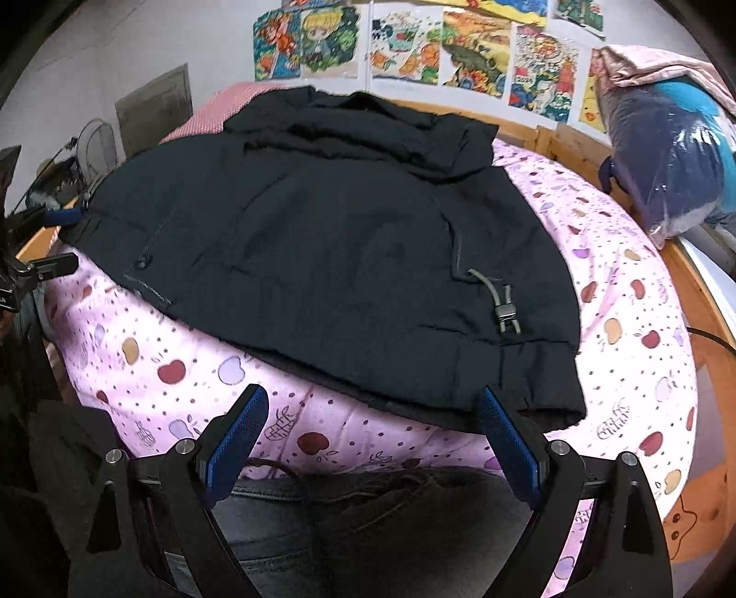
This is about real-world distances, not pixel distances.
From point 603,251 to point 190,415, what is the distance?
14.08 inches

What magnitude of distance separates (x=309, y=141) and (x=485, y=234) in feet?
0.924

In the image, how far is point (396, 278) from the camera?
161mm

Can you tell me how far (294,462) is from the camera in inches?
6.35

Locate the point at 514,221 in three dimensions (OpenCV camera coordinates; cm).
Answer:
(12.4, -7.8, 21.6)

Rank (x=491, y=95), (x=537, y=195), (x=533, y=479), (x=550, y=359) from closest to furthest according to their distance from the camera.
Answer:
1. (x=533, y=479)
2. (x=550, y=359)
3. (x=537, y=195)
4. (x=491, y=95)

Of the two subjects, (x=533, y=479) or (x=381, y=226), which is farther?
(x=381, y=226)

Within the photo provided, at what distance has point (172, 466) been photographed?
0.187ft

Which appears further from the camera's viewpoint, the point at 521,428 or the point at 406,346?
the point at 406,346

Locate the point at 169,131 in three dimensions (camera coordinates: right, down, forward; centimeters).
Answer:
(-129.3, -115.9, 120.6)

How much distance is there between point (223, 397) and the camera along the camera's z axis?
157 mm

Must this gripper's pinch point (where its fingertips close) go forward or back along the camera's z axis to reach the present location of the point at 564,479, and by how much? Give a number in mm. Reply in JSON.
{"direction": "back", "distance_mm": 75}

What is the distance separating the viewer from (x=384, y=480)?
144 mm

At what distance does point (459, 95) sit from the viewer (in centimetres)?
82.9

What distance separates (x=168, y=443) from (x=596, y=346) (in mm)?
295

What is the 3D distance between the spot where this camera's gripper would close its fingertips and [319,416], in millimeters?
48

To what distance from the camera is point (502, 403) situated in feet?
0.310

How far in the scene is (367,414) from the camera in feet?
0.506

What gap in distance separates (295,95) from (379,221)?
502mm

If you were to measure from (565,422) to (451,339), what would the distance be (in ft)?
0.269

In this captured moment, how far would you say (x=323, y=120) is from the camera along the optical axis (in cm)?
33.3

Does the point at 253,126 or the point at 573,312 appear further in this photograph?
the point at 253,126

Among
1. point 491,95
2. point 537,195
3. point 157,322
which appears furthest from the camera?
point 491,95

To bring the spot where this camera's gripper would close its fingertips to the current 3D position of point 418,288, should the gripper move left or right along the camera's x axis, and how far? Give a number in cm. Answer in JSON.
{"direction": "right", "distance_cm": 2.6}

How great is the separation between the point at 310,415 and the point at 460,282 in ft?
0.392

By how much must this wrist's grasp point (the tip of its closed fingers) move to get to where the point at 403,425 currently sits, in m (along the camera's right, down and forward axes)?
(0.018, 0.029, 0.025)

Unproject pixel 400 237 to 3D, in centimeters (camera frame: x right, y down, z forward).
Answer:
(1.9, -4.7, 17.6)
